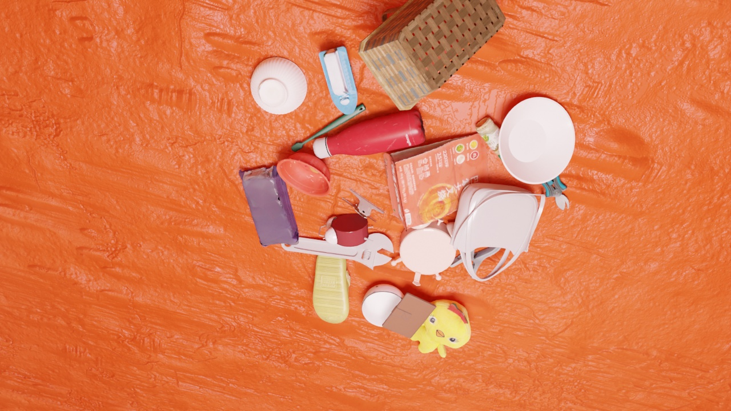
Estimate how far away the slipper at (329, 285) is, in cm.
129.8
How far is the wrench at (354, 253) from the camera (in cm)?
125.6
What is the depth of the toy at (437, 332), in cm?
132.9
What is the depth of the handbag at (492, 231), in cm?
115.3
